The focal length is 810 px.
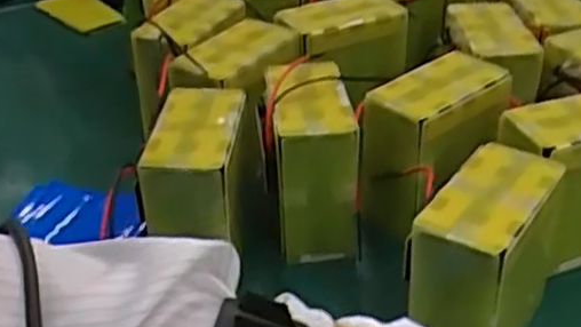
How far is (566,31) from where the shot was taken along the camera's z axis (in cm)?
88.2

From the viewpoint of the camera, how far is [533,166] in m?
0.664

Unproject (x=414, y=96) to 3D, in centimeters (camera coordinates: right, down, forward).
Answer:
(11.8, -6.4, 77.2)

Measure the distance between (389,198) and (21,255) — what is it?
1.618ft

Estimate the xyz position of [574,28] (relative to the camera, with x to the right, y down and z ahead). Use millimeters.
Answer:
(314, -150, 888)

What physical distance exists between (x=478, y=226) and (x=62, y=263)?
34.3 centimetres

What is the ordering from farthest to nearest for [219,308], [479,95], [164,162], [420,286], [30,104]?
[30,104] → [479,95] → [164,162] → [420,286] → [219,308]

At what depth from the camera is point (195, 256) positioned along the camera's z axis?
1.006ft

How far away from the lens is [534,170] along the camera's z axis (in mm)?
654

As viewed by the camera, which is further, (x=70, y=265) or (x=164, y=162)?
(x=164, y=162)

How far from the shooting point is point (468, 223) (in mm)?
586

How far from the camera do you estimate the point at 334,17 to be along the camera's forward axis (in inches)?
36.99

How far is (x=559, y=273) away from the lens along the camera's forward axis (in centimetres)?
76.0

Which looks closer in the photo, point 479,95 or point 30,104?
point 479,95

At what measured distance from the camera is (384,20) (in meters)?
0.942

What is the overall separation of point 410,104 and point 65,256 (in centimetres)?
47.7

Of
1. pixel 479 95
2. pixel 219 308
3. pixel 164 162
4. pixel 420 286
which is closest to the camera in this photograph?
pixel 219 308

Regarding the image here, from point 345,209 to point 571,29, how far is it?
0.343 metres

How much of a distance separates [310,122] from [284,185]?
6.3 centimetres

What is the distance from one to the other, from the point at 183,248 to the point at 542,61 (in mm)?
629

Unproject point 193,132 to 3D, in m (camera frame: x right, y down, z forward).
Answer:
(-0.086, -0.028, 0.730)

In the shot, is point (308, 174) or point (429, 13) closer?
point (308, 174)

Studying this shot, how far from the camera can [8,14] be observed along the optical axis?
1.291m
